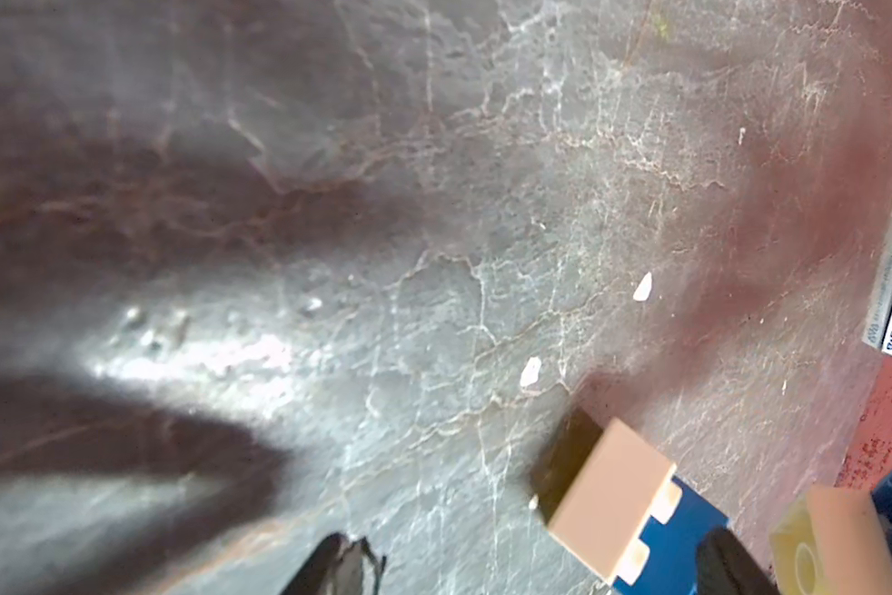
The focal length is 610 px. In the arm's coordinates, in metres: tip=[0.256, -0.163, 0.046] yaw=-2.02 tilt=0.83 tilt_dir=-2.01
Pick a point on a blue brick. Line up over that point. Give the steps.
Blue brick: pixel (664, 591)
Going straight down, the gripper lands at: (389, 440)
Gap right in the picture ≈ 0.055 m
Gap up in the picture ≈ -0.070 m
Picture right, in the arm's axes = (cos(yaw), sin(yaw)) = (cos(-2.02), sin(-2.02)) = (-0.434, -0.901)
Picture up, in the arm's axes = (-sin(yaw), cos(yaw)) = (0.901, -0.434)
Move = gap right × picture right + gap up × picture up = 0.055 × (-0.434, -0.901) + (-0.070) × (0.901, -0.434) = (-0.087, -0.019) m
Target = tip + move = (0.256, -0.163) + (-0.087, -0.019) = (0.169, -0.182) m
Length of the move = √((-0.087)² + (-0.019)²) = 0.089 m
Already lined up (within 0.02 m)? 0.089 ≥ 0.02, so no
